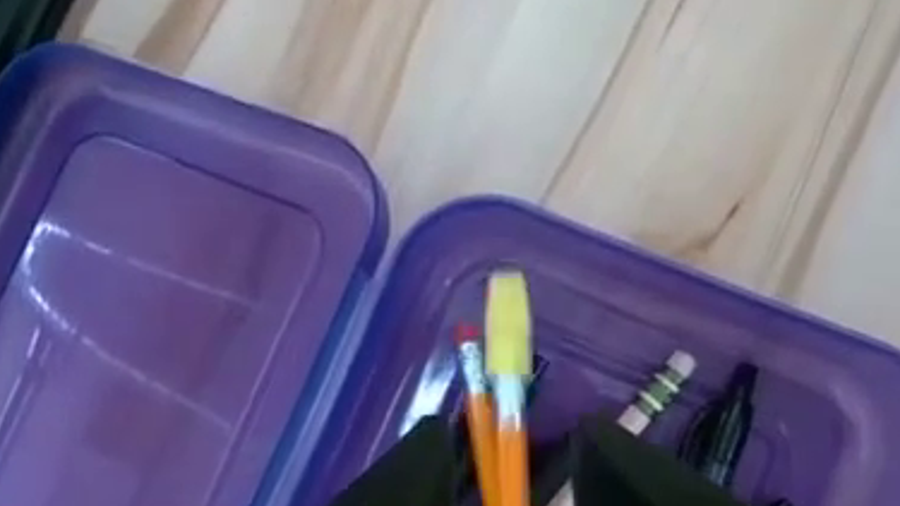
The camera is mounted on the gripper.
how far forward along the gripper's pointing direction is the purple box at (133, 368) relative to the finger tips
Something like 11.3cm.
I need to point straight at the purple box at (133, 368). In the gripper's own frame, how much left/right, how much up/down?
Shift 10.4cm to the left and 3.7cm down.
